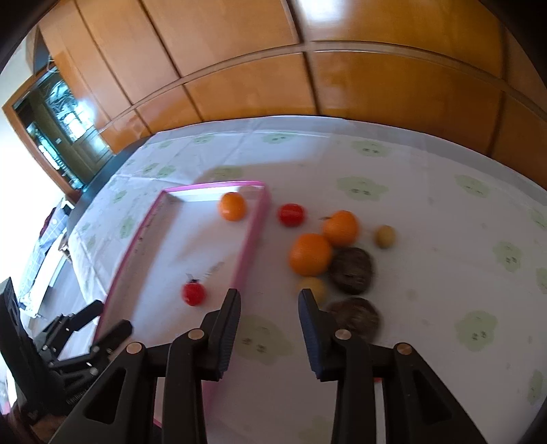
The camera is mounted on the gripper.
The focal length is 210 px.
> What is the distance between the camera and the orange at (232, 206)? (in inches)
9.6
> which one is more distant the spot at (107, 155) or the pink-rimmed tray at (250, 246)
spot at (107, 155)
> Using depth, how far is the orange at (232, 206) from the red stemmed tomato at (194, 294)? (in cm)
11.0
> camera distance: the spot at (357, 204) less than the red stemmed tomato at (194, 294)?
No.
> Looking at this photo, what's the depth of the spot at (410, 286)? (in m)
0.167
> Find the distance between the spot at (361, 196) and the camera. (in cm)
24.0
